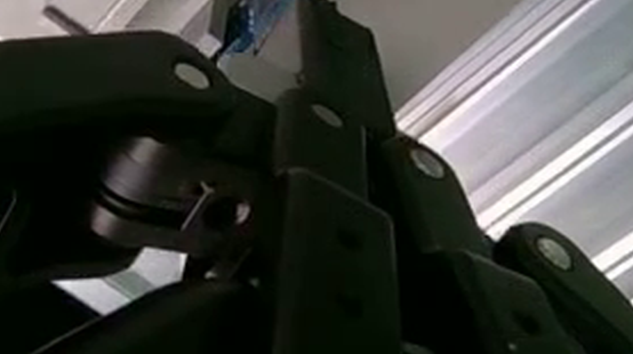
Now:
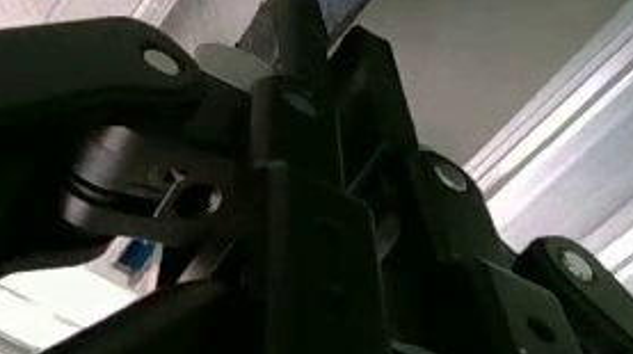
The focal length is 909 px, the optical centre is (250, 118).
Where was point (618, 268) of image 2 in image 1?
[540, 190]
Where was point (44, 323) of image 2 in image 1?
hidden
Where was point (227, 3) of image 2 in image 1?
out of view
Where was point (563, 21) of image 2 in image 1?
out of view
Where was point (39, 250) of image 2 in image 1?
on the gripper
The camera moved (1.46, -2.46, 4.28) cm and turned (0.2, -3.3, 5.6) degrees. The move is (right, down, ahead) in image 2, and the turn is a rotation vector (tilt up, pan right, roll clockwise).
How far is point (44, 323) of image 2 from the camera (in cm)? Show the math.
Match in image 1: hidden, so can't triangulate
Depth by eye ≈ 23.3 cm
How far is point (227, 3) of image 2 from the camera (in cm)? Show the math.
Match in image 1: out of view, so can't triangulate
Depth by eye ≈ 17.6 cm
